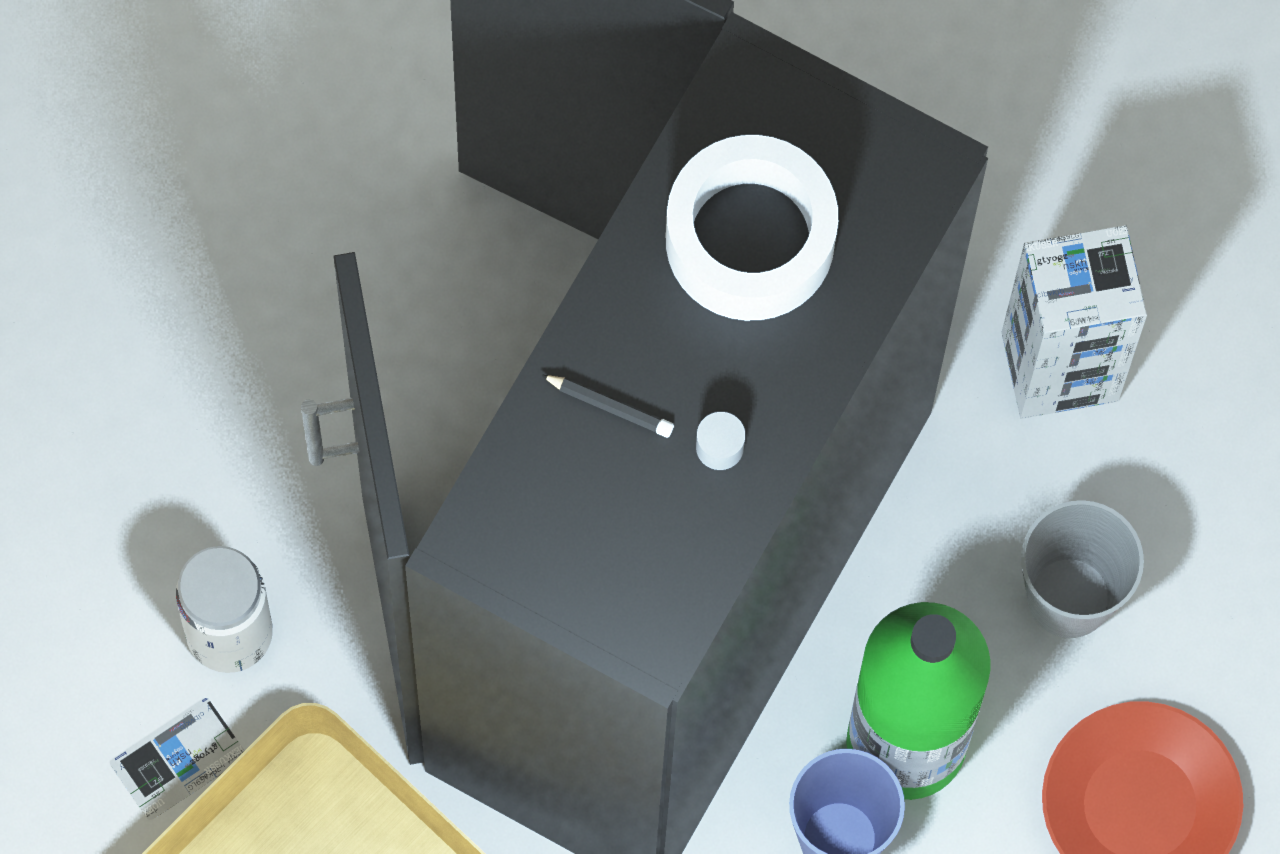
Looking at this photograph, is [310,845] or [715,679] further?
[310,845]

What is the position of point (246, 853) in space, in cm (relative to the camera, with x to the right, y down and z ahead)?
(-28.4, 30.8, 412.4)

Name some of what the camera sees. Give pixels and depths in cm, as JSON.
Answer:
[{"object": "cup", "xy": [846, 804], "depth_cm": 413.9}]

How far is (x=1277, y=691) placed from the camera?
4.17m

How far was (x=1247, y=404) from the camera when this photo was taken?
423.3cm

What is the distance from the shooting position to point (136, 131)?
4281 millimetres

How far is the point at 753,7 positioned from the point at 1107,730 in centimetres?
61.8

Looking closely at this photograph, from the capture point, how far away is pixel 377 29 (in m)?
4.31

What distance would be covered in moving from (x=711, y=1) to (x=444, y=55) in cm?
63.3

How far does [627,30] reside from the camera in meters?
3.81

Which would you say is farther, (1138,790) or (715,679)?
(1138,790)

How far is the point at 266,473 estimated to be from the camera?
420.7 centimetres

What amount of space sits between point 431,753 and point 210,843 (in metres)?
0.18

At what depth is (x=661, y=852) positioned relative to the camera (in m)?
4.00

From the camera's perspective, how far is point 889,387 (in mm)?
3825

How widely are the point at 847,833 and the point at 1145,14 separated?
675mm

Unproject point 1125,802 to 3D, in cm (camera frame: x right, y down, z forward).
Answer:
(35.2, 27.3, 414.3)
